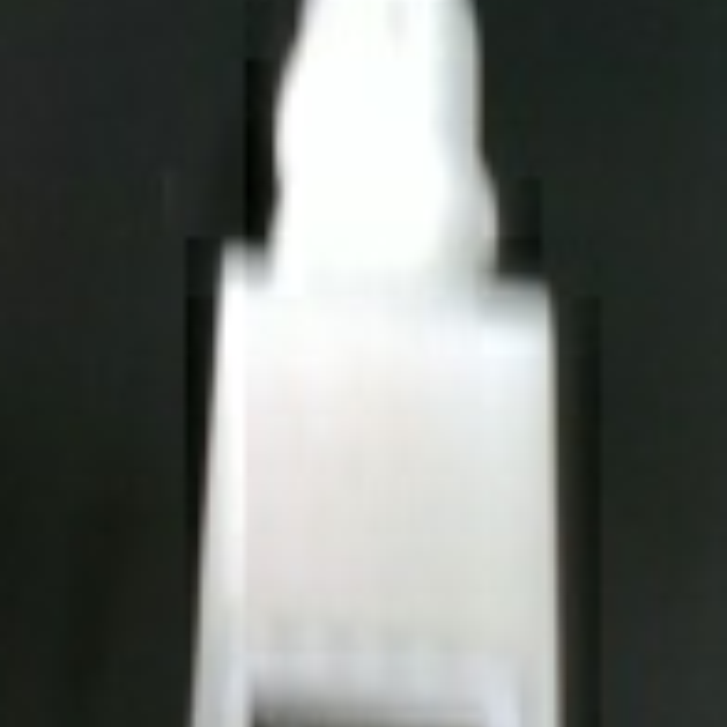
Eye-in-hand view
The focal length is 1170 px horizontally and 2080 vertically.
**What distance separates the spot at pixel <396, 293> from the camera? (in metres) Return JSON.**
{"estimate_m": 0.107}

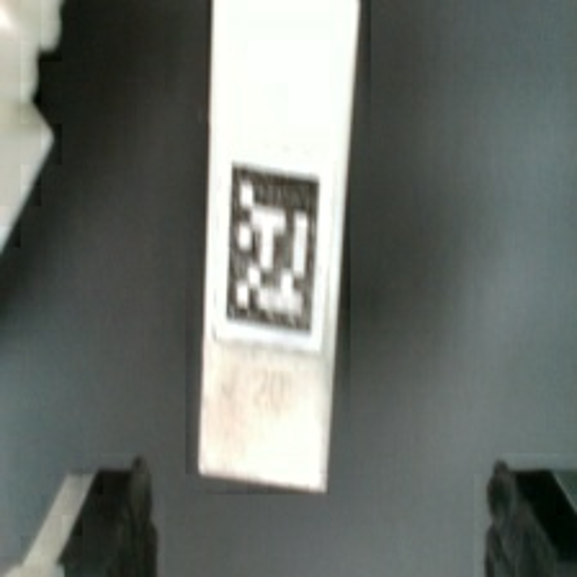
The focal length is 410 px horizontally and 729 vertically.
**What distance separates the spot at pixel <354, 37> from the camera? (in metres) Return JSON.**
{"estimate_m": 0.089}

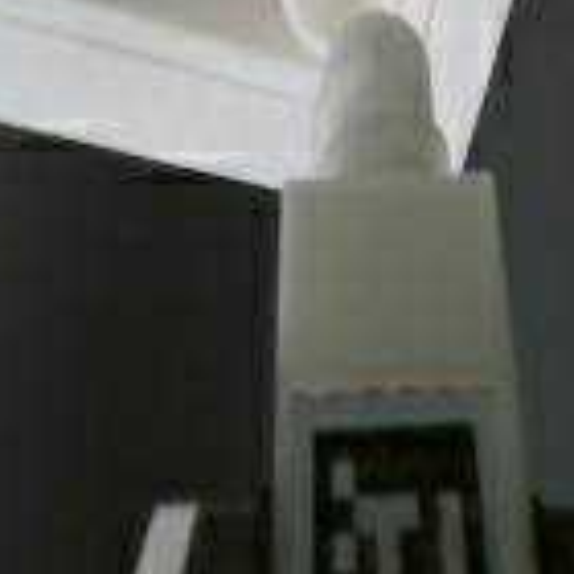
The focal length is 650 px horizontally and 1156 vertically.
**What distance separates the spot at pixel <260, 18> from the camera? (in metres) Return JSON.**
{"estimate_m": 0.188}

